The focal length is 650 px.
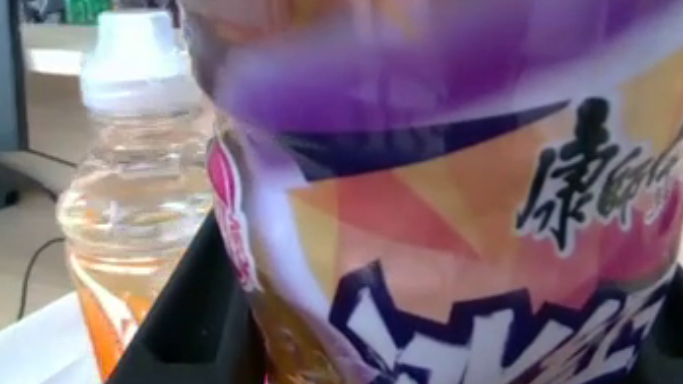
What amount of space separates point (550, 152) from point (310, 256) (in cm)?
2.7

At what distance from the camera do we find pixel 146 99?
22.0cm

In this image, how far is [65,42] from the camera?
530mm

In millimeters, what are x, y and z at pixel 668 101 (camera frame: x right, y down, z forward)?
(33, -9, 64)

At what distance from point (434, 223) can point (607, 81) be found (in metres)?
0.021

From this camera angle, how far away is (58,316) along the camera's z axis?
0.309 metres

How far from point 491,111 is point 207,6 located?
29 millimetres

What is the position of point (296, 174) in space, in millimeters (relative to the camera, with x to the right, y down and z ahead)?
(-5, -2, 65)

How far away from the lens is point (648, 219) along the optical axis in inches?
2.79

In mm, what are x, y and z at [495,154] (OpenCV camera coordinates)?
(14, -3, 60)

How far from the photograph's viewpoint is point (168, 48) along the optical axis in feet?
0.732

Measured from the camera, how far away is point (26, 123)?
0.520m

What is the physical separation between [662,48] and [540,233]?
21 mm

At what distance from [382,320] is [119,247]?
175 millimetres

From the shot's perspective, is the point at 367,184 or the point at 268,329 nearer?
the point at 367,184

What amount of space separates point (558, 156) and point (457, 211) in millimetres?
11

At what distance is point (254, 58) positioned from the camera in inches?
2.44

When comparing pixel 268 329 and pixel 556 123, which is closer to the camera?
pixel 556 123

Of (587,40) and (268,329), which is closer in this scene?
(587,40)

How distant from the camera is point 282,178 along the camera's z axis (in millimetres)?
67

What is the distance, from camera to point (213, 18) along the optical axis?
64 millimetres
